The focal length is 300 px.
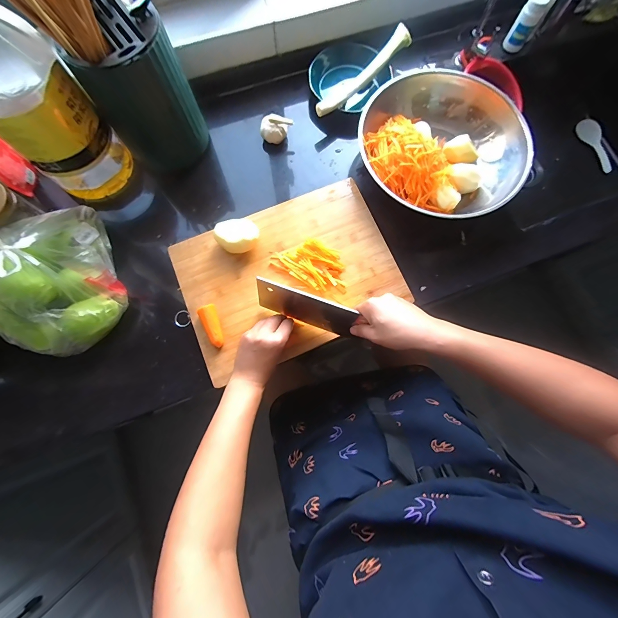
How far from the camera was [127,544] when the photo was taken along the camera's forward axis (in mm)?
836

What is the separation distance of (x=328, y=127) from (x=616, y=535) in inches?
29.09

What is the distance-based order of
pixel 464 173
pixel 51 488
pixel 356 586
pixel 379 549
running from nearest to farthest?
pixel 356 586 < pixel 379 549 < pixel 464 173 < pixel 51 488

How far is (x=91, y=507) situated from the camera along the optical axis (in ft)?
2.63

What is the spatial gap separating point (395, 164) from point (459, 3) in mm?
421

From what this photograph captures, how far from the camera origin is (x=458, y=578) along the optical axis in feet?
0.70

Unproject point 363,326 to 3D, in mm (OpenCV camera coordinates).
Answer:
(78, 26, 430)

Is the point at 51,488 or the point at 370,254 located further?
the point at 51,488

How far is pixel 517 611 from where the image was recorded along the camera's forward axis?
18.0 centimetres

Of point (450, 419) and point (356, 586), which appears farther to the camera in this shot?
point (450, 419)

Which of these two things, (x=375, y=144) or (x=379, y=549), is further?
(x=375, y=144)

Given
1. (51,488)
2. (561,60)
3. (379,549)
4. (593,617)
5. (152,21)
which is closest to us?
(593,617)

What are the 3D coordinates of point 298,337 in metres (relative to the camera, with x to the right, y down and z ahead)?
(-0.018, 0.048, 0.501)

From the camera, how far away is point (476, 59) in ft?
2.12

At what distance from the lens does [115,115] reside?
505 millimetres

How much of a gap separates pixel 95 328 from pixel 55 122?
0.31 meters

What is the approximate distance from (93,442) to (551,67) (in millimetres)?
1787

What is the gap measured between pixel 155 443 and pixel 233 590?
3.682 feet

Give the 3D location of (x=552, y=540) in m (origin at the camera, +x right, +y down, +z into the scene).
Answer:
(0.166, 0.157, 0.202)

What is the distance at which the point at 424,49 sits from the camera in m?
0.67

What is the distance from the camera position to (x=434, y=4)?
0.62 metres

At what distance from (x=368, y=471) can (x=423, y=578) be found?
0.519 ft

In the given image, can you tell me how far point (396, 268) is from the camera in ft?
1.75
